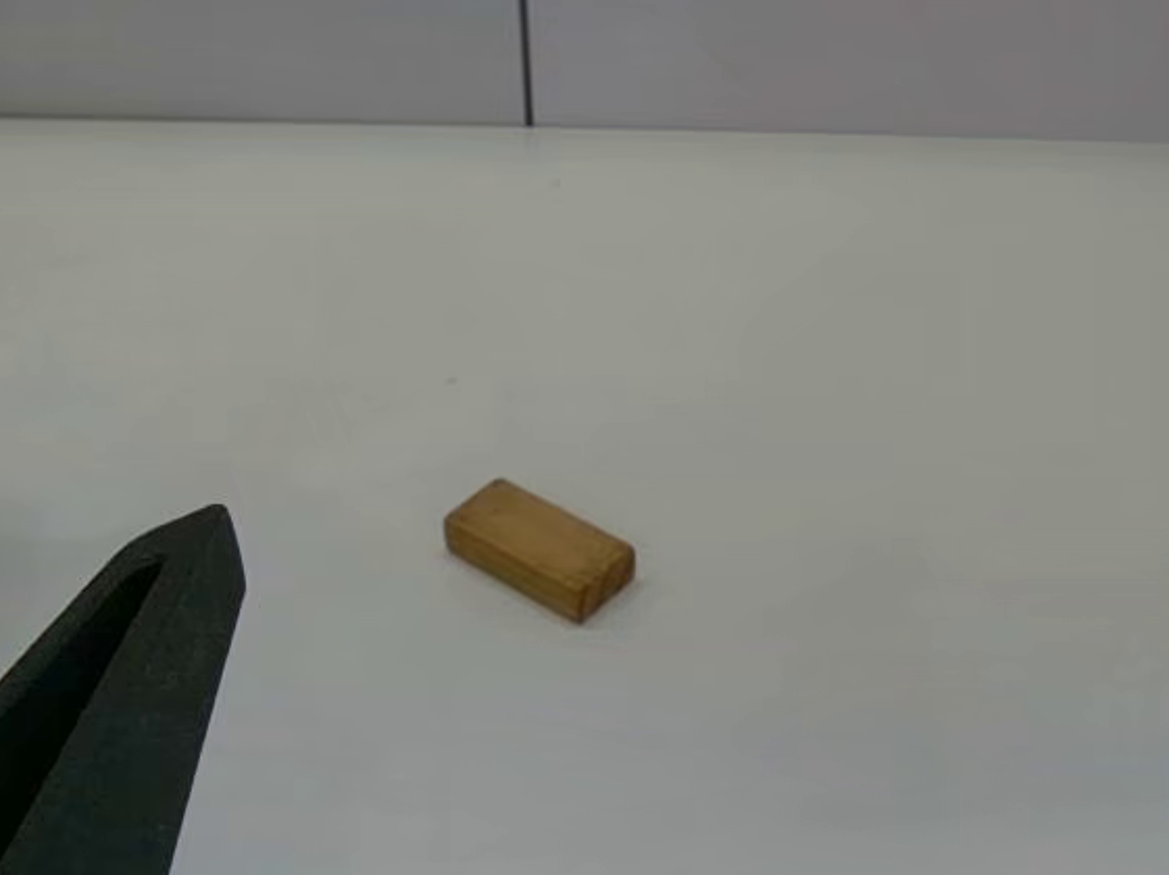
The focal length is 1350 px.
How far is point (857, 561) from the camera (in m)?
0.453
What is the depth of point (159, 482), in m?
0.484
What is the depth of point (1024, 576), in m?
0.448
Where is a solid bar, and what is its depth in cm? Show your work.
Pixel: (540, 546)
Edge pixels: (457, 507), (619, 593)
Size in the image = √((619 − 457)² + (593 − 507)²) = 183 px
Actual size ≈ 6.2 cm
Depth = focal length × actual size ÷ size in the image = 1350 × 6.2 ÷ 183 = 45.7 cm
